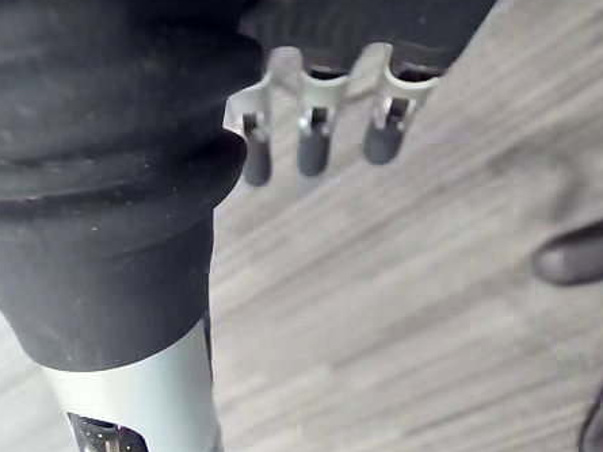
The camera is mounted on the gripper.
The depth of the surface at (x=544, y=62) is 19 inches.
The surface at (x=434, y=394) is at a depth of 21 inches.
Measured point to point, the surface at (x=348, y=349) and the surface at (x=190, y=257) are 21 inches apart.
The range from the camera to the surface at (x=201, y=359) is 4 inches.
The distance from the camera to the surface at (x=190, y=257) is 3 inches.
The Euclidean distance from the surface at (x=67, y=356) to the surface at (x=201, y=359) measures 1 inch.
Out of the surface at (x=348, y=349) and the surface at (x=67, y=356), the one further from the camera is the surface at (x=348, y=349).
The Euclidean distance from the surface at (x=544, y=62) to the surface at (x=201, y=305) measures 21 inches.
